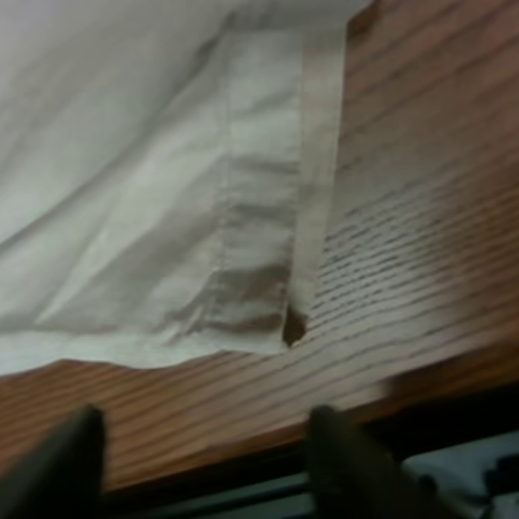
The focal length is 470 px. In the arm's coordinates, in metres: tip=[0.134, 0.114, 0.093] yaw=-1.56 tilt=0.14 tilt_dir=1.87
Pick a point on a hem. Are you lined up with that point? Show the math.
Hem: pixel (251, 260)
Where the gripper would land: (238, 243)
Error right in the picture ≈ 0.005 m
Error up in the picture ≈ -0.004 m
Picture right, in the arm's axes = (cos(yaw), sin(yaw)) = (cos(-1.56), sin(-1.56)) = (0.011, -1.000)
Picture up, in the arm's axes = (-sin(yaw), cos(yaw)) = (1.000, 0.011)
Move = error right · picture right + error up · picture up = 0.005 · (0.011, -1.000) + (-0.004) · (1.000, 0.011) = (-0.004, -0.005) m
New position = tip + move = (0.134, 0.114) + (-0.004, -0.005) = (0.130, 0.109) m
Distance to move = √((-0.004)² + (-0.005)²) = 0.006 m
Lined up (within 0.02 m)? 0.006 < 0.02, so yes
